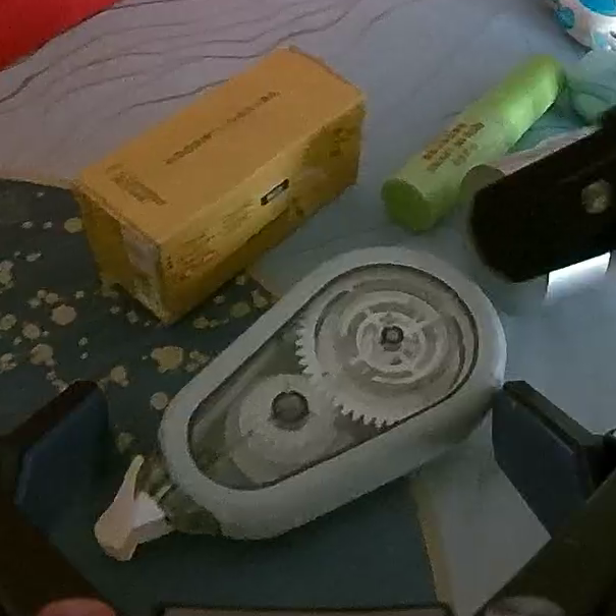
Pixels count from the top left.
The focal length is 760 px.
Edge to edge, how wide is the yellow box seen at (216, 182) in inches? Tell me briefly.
To grasp the yellow box seen at (216, 182), the gripper must open about 1.6 inches.
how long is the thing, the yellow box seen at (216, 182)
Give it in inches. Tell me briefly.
Judging from the image, the yellow box seen at (216, 182) is about 3.1 inches long.
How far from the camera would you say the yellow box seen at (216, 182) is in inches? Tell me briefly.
The yellow box seen at (216, 182) lies at roughly 6.6 inches from the camera.
